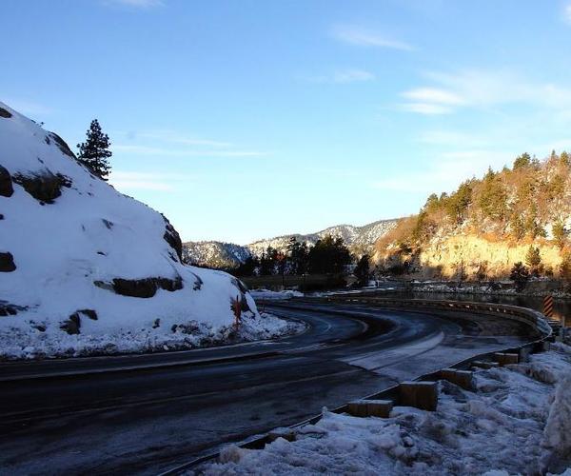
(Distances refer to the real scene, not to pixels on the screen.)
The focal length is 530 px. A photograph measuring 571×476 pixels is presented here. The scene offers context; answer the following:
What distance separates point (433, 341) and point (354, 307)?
27.1 metres

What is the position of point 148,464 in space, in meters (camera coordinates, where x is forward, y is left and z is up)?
(5.18, 1.34, -2.21)

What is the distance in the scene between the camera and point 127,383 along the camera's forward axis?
9.84 m

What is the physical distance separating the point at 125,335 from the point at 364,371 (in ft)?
30.2

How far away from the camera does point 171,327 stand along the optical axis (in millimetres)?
19734

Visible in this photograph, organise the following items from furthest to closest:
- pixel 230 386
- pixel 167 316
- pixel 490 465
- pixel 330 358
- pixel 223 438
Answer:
pixel 167 316, pixel 330 358, pixel 230 386, pixel 223 438, pixel 490 465

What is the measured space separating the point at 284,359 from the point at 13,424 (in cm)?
816

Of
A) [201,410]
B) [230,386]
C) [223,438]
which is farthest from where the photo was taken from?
[230,386]

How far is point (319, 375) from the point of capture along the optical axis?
11211 mm

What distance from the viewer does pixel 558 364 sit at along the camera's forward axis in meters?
11.7

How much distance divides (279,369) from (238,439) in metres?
5.78

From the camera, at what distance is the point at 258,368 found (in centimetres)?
1207

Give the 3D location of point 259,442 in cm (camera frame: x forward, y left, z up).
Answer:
(514, 25, -198)

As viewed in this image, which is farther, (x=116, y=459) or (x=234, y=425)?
(x=234, y=425)

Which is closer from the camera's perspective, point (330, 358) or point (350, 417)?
point (350, 417)

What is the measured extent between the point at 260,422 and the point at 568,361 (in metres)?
9.17

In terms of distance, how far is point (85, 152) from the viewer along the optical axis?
73188 millimetres

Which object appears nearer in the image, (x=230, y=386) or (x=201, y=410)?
(x=201, y=410)

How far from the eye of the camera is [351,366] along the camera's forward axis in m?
12.6

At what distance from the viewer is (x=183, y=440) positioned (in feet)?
19.9

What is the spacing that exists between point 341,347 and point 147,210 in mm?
16814

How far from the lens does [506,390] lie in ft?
27.6

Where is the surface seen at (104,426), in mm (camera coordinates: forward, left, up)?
(6551, 2242, -2324)
